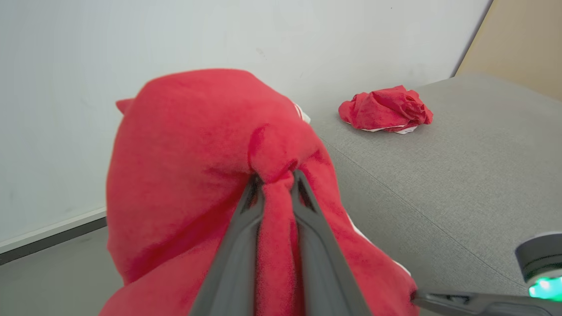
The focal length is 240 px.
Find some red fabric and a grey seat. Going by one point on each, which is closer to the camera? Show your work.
Red fabric: at (389, 107), depth ≈ 51.0 cm
Grey seat: at (473, 183), depth ≈ 43.9 cm
Comparison: 43.9 < 51.0
Closer to the camera: grey seat
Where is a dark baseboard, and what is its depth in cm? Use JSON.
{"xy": [62, 237], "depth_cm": 63.3}
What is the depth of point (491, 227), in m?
0.382
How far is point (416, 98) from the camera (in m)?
0.513
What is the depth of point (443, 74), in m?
1.398
